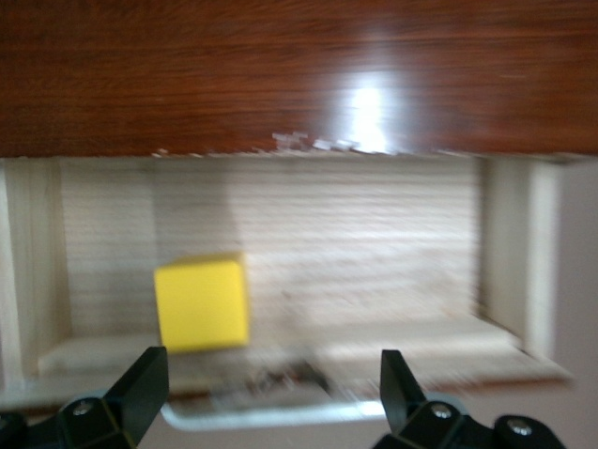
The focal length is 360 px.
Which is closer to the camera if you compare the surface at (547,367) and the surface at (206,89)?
surface at (206,89)
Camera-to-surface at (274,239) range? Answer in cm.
25.9
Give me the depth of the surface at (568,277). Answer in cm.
28.2
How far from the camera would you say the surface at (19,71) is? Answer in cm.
16.4
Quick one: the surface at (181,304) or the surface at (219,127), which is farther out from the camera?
surface at (181,304)
